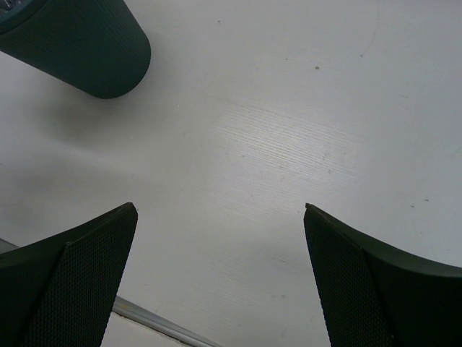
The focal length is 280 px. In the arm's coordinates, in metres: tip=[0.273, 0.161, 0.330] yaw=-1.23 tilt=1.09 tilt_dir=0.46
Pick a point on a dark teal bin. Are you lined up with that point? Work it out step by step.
Dark teal bin: pixel (90, 43)
Going straight down, the gripper lands at: (268, 225)
Gap right in the picture ≈ -0.235 m
Gap up in the picture ≈ 0.249 m
Picture right, in the arm's axes = (cos(yaw), sin(yaw)) = (cos(-1.23), sin(-1.23)) = (0.334, -0.942)
Picture up, in the arm's axes = (-sin(yaw), cos(yaw)) = (0.942, 0.334)
Move = gap right × picture right + gap up × picture up = -0.235 × (0.334, -0.942) + 0.249 × (0.942, 0.334) = (0.156, 0.305) m
New position = tip + move = (0.273, 0.161) + (0.156, 0.305) = (0.429, 0.466) m
Length of the move = √(0.156² + 0.305²) = 0.343 m
Lined up (within 0.02 m)? 0.343 ≥ 0.02, so no
